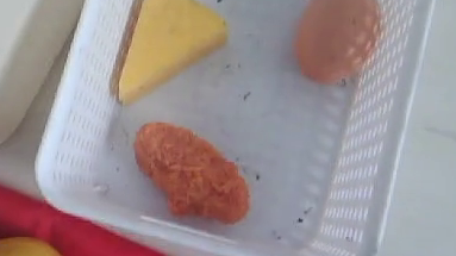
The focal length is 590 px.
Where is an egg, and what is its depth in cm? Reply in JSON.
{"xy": [338, 27], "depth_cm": 30.1}
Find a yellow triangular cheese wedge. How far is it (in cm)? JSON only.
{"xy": [176, 30], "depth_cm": 31.1}
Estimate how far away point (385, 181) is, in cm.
24.0
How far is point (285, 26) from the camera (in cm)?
33.9
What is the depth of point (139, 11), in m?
0.326
